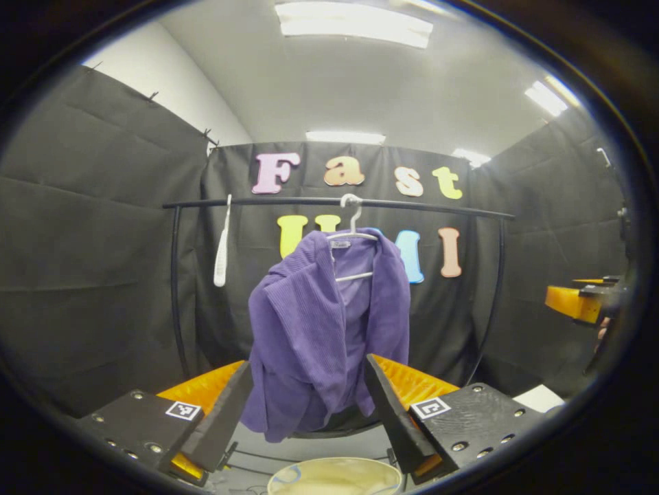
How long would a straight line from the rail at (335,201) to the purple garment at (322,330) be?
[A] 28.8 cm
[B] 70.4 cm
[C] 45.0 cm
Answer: [A]
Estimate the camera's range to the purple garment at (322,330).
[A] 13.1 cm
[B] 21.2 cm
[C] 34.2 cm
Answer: [C]
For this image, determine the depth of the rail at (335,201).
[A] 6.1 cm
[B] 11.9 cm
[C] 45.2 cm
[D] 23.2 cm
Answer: [C]
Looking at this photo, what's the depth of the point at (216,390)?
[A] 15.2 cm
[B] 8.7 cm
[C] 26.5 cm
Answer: [B]
